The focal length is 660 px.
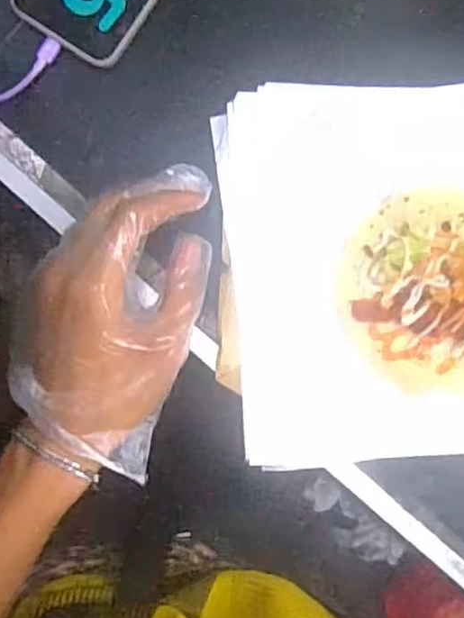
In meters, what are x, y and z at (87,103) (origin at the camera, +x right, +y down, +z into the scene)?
(-0.098, -0.140, 0.448)

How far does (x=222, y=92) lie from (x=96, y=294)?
0.219m

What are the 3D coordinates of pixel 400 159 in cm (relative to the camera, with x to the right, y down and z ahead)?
(11.7, -10.4, 45.6)

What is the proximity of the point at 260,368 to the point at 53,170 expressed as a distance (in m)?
0.196

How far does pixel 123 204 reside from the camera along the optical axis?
348mm

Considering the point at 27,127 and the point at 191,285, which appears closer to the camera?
the point at 191,285

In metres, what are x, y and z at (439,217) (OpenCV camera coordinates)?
(0.144, -0.064, 0.457)

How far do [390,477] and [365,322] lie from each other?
107 mm

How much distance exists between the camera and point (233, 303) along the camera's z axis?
45.4 centimetres

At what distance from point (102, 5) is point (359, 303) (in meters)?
0.267

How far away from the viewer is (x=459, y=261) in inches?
17.55

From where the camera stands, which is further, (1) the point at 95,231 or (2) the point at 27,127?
(2) the point at 27,127

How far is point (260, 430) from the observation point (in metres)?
0.454

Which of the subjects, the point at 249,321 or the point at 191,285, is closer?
the point at 191,285

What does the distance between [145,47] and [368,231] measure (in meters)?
0.200

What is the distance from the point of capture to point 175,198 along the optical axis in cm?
36.3

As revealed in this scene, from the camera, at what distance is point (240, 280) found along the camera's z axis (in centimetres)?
45.3

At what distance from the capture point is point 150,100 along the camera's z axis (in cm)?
46.4

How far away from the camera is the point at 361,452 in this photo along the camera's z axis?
454 millimetres

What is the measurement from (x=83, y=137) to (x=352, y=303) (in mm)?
217

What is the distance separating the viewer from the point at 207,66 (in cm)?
47.4
